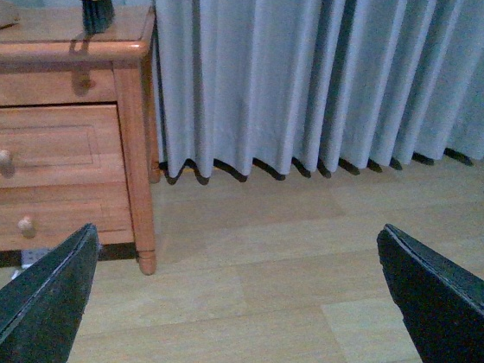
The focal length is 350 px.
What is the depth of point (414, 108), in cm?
91.5
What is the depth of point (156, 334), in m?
0.642
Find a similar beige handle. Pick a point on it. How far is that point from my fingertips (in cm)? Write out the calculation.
Where the fingertips would meet: pixel (234, 236), depth ≈ 10.0 cm
Similar beige handle: pixel (26, 225), depth ≈ 61.4 cm
Forward = object depth − fingertip depth = 61.4 − 10.0 = 51.4 cm
Right of the fingertips ≈ -33.2 cm
Down from the fingertips ≈ 9.6 cm
Distance = √(forward² + right² + down²) = √(51.4² + (-33.2)² + 9.6²) = 61.9 cm
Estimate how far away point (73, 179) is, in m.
0.591
